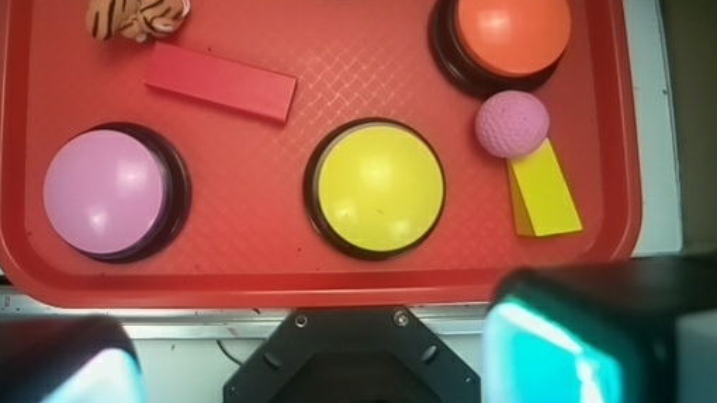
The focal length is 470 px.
Prompt: Taking x to grow rightward, would the offset dx = x_object - x_centre for the ball be negative or positive?
1. negative
2. positive
Response: 2

Prompt: Sweeping your gaze up the frame from its lower edge, which would you notice first, the button near column 107, row 193 or the ball?
1. the button
2. the ball
Response: 1

Prompt: If this photo were placed immediately to the left of another photo, would the ball be closer to the join than to this photo's outer edge?
1. yes
2. no
Response: 1

Prompt: Sweeping your gaze down the frame from its upper edge, which would you notice first, the ball or the button near column 107, row 193?
1. the ball
2. the button
Response: 1

